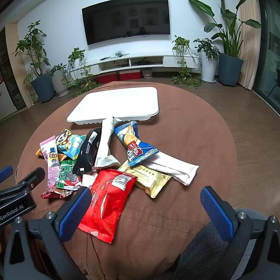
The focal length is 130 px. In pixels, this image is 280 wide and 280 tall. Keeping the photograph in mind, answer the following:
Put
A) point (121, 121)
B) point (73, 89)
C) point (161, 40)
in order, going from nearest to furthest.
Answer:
point (121, 121), point (161, 40), point (73, 89)

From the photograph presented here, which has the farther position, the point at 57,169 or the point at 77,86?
the point at 77,86

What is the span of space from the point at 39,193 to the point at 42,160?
104 mm

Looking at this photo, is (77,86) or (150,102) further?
(77,86)

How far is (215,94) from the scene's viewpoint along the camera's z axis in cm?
159.2

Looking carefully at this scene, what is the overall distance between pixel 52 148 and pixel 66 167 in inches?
2.13

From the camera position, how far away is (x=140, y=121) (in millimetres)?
361

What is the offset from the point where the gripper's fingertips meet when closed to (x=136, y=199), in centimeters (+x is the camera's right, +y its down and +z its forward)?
(-1.3, 5.2, 7.5)

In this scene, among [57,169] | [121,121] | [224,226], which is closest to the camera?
[224,226]

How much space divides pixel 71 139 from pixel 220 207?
0.319m

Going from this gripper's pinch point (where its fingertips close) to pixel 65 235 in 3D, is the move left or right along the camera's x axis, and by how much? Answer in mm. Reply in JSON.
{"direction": "left", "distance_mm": 52}

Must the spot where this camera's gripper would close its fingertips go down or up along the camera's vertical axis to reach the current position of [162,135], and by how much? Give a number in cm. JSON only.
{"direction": "up", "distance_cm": 5.7}

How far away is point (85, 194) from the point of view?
0.296ft

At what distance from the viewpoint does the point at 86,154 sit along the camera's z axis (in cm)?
24.3

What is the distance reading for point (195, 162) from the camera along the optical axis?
0.244m

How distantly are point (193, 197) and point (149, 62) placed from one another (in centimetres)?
222.5

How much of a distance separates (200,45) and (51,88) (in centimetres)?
272.7

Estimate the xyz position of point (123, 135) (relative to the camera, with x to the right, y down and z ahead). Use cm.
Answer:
(-3.6, -0.9, 28.7)

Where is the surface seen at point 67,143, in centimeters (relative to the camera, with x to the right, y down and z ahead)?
(-17.7, 0.5, 28.4)

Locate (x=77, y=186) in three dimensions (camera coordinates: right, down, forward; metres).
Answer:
(-0.122, 0.087, 0.221)

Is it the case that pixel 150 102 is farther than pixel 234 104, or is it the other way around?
pixel 234 104

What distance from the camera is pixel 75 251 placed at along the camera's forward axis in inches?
5.25

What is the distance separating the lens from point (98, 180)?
8.30 inches

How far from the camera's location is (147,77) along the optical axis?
2.048 m

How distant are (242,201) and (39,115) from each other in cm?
272.4

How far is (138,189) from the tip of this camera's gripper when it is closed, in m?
0.097

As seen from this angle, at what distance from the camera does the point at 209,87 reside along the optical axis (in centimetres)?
176.0
